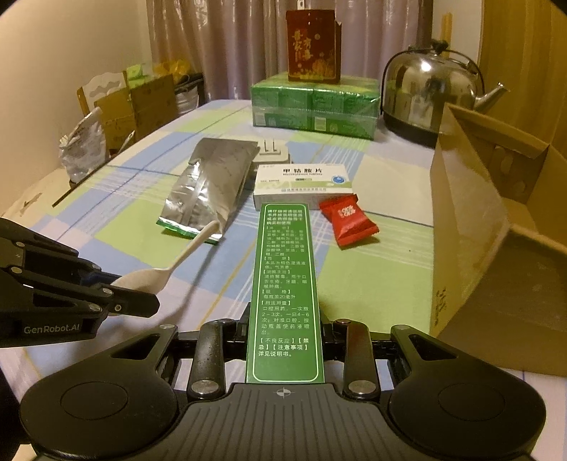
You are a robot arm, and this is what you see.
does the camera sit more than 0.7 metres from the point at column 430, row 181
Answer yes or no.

no

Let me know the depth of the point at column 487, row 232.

0.125 metres

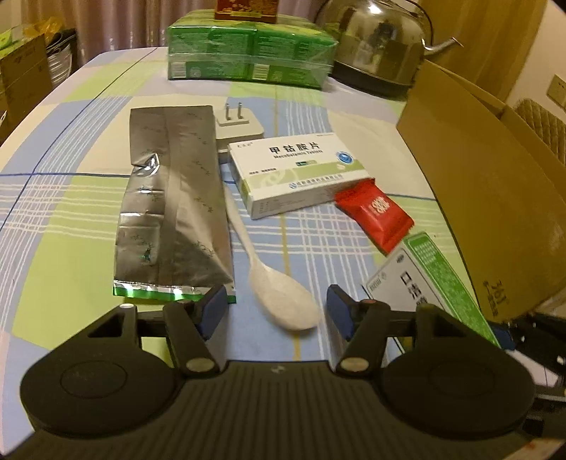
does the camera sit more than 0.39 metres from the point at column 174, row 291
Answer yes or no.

no

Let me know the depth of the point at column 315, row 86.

0.396 metres

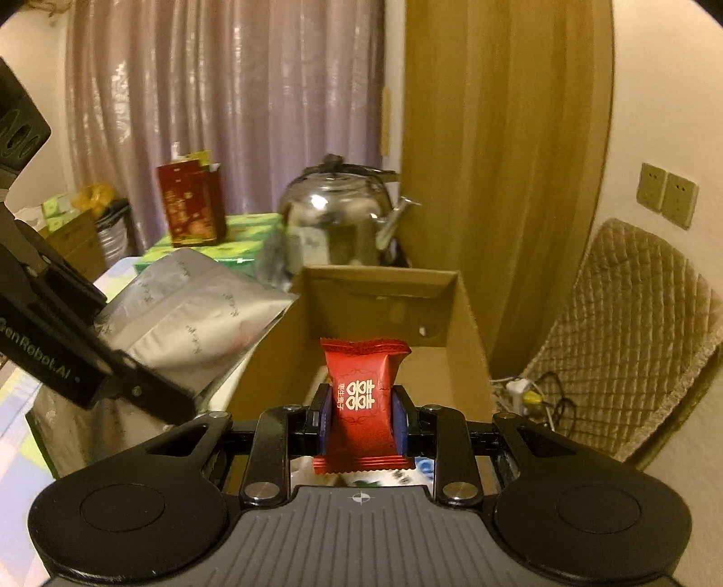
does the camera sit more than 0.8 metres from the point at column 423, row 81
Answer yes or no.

no

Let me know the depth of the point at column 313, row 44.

1.141 metres

